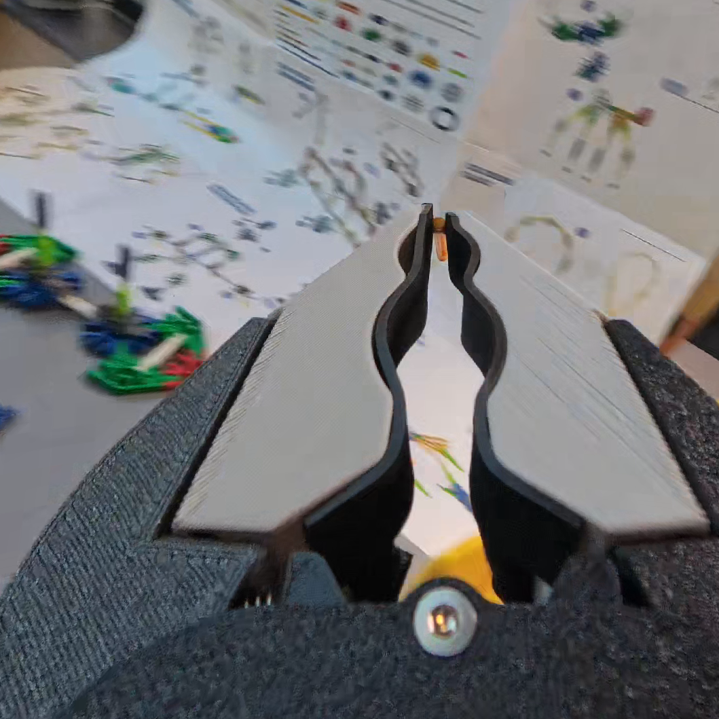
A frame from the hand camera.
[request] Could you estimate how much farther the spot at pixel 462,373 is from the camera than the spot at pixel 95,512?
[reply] Depth difference is 318 mm.
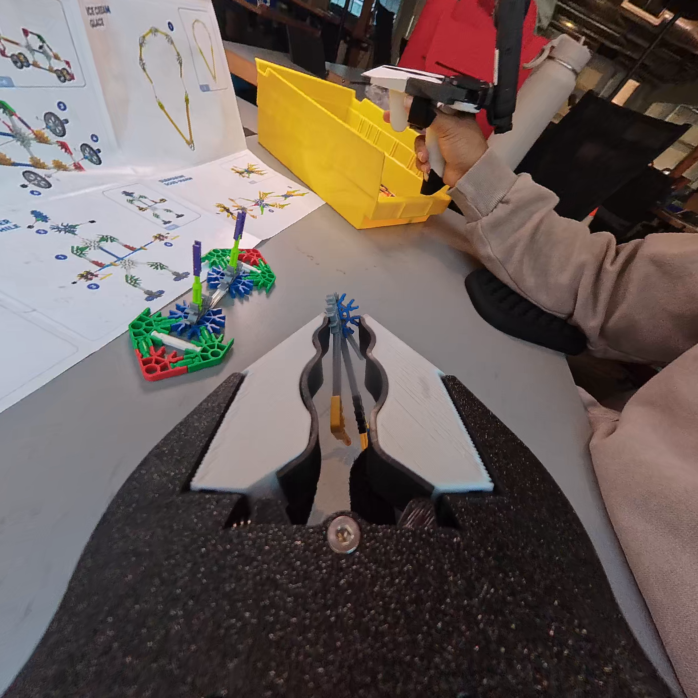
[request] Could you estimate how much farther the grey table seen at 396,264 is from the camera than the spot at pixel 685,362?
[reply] Depth difference is 124 mm.
